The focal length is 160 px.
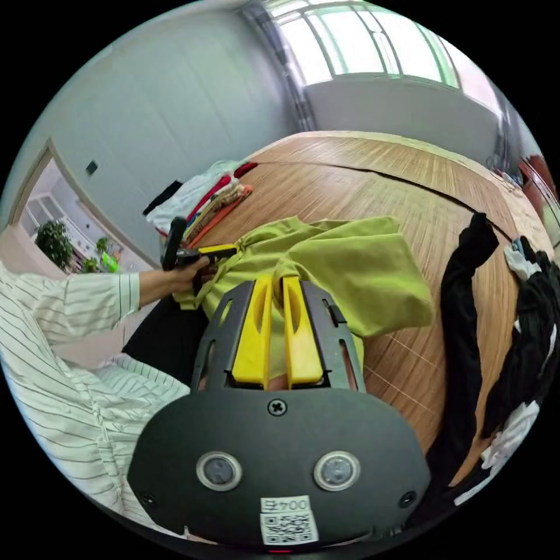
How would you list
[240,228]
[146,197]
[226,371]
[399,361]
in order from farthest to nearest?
[146,197], [240,228], [399,361], [226,371]

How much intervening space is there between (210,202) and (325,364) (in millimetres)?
662

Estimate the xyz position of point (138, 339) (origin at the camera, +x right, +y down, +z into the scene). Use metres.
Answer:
(-0.392, 0.150, 0.331)

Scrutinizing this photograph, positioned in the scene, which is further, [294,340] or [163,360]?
[163,360]

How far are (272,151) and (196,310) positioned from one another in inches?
48.01

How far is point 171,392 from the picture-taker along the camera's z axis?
0.268 meters

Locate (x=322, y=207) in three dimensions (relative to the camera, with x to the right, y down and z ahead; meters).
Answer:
(0.129, -0.237, 0.459)

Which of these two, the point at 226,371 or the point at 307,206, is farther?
the point at 307,206

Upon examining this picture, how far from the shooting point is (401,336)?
22.5cm

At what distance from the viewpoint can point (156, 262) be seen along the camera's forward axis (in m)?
1.538

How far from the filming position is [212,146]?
4.273ft

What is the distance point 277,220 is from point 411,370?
48.8 centimetres

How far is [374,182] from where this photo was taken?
46.3 cm

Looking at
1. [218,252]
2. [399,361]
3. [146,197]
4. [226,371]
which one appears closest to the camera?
[226,371]

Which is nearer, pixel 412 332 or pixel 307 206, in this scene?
pixel 412 332

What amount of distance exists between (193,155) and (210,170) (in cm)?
82.1

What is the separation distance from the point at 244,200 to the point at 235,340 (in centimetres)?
70.0

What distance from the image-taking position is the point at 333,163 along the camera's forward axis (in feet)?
2.028

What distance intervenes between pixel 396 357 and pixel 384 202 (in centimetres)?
43.4

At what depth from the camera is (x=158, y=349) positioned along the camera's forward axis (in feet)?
1.089

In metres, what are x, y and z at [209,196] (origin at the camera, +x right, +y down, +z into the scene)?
(-0.280, -0.342, 0.547)

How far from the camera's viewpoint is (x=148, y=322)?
1.207ft

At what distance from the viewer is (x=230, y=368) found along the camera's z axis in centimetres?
6.1
